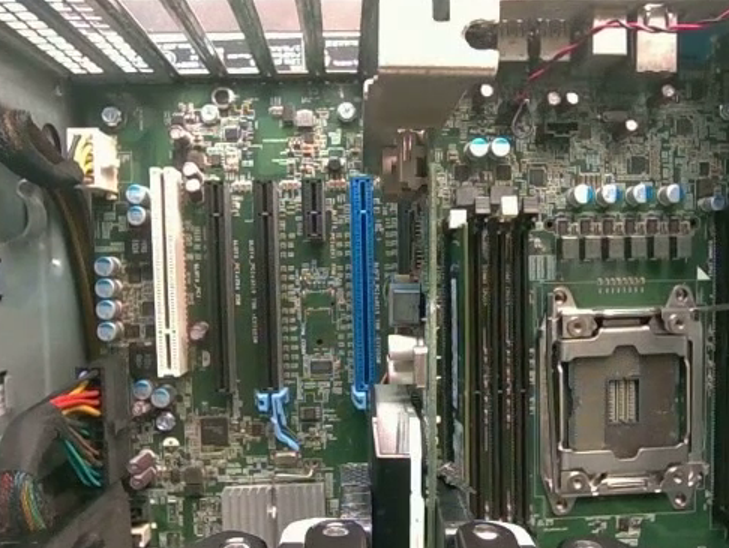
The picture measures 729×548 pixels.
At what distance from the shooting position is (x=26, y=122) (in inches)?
7.80

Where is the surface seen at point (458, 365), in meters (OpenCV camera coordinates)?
(0.040, 0.039, 0.248)

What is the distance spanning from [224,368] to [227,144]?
9.6cm

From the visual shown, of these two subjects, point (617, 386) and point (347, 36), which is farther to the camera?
point (617, 386)

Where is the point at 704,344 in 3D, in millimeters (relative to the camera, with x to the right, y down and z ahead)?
(154, 32, 263)

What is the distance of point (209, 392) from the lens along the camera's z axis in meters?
0.256

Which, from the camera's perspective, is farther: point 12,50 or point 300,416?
point 300,416

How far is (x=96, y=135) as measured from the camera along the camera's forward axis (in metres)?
0.235

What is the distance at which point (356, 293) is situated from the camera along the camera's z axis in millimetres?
255

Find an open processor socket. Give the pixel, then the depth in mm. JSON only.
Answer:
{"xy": [621, 401], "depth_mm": 261}

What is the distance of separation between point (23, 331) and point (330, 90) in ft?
0.507

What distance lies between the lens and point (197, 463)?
0.256 m

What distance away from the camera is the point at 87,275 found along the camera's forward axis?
25.1 centimetres

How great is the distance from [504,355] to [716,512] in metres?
0.125

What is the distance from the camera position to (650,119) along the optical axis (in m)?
0.263

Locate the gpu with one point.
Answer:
(398,481)

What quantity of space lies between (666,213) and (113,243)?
0.244m

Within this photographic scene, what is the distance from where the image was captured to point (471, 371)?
0.841 feet

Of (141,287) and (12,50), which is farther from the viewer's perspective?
(141,287)
